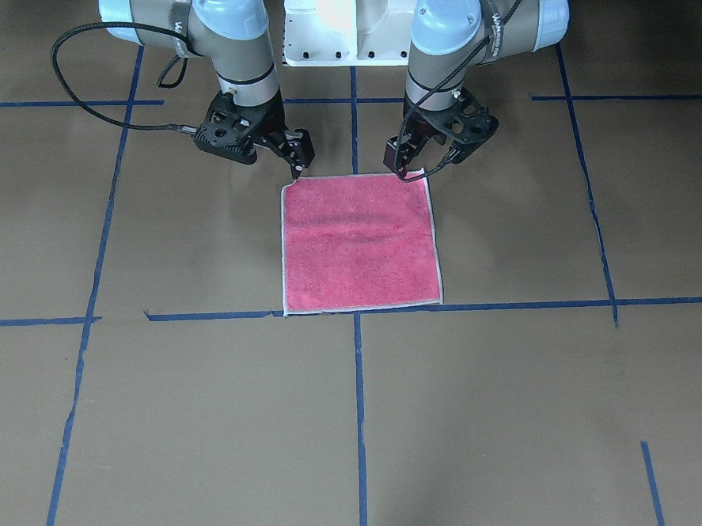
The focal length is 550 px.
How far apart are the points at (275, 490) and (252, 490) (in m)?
0.030
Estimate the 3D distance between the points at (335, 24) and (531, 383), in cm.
73.5
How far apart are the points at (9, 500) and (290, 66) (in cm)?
79.6
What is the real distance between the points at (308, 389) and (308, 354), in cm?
5.2
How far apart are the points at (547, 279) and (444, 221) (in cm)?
18.8
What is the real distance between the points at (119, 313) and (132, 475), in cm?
23.2
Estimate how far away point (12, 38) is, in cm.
102.1
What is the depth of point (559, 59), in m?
1.061
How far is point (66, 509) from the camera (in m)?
0.708
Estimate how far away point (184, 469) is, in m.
0.733
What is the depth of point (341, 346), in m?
0.813
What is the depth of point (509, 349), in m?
0.818
